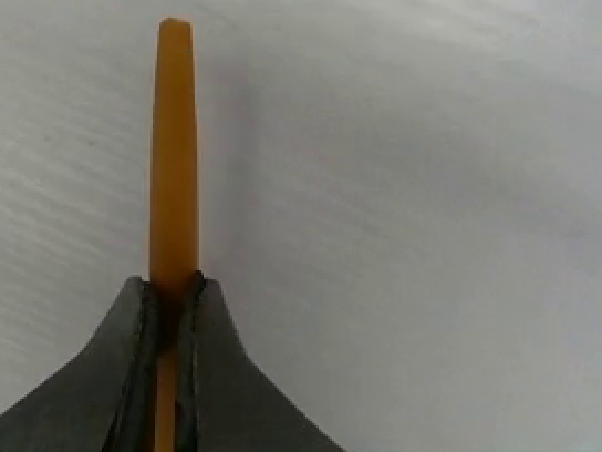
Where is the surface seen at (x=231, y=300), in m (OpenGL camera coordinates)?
(-0.017, -0.017, -0.202)

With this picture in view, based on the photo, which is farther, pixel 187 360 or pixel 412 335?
pixel 412 335

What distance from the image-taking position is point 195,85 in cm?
18.8

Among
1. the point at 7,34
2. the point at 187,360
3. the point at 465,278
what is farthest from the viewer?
the point at 465,278

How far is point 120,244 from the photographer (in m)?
0.197

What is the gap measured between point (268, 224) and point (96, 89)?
0.049 m

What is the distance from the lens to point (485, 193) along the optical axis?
0.198 meters

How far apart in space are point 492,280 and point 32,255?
106 mm

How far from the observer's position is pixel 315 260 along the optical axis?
20.0cm

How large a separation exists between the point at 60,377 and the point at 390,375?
12.3 centimetres

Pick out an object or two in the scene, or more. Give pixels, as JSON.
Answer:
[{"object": "thin orange stick", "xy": [171, 136]}]

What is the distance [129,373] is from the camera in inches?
3.89

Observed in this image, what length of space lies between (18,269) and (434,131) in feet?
0.328

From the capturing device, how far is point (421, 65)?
0.620 ft

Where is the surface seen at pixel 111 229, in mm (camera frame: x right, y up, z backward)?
(-44, -1, -196)

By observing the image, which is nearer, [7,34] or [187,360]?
[187,360]

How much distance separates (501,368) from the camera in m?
0.210

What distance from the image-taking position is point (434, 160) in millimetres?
195
